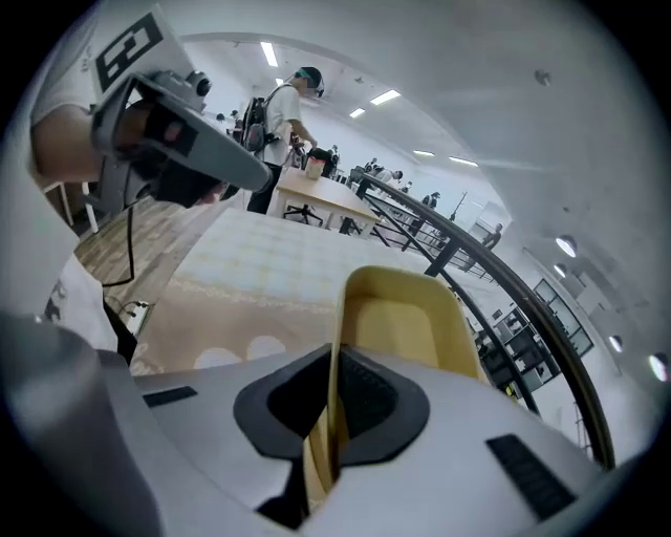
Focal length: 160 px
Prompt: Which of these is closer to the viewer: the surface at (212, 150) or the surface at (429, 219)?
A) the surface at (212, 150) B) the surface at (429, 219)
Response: A)

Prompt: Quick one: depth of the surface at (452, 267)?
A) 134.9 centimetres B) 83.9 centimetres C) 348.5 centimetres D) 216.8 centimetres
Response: C)

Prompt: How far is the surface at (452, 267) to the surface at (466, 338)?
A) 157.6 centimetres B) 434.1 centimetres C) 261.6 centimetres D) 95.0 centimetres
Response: B)

